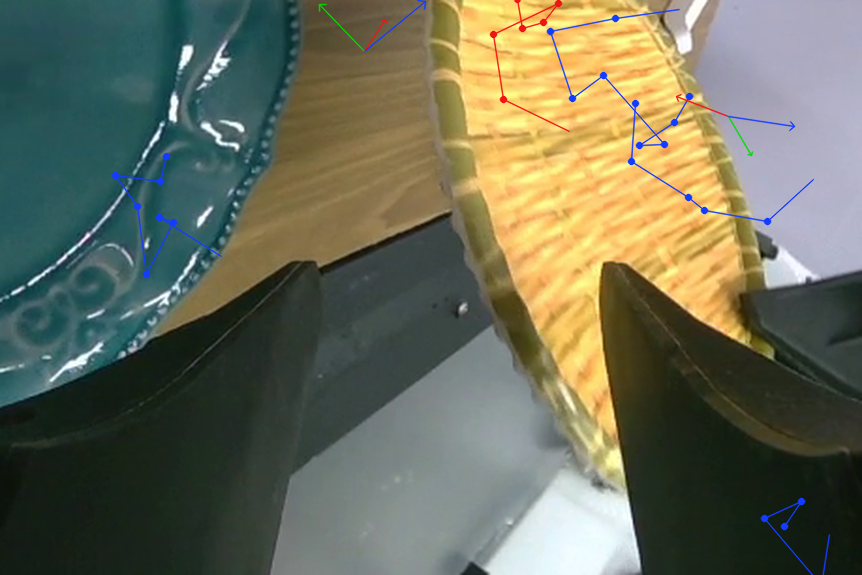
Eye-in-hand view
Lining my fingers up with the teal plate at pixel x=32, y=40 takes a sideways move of 4.1in to the left.
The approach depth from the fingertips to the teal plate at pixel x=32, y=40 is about 2.3in.
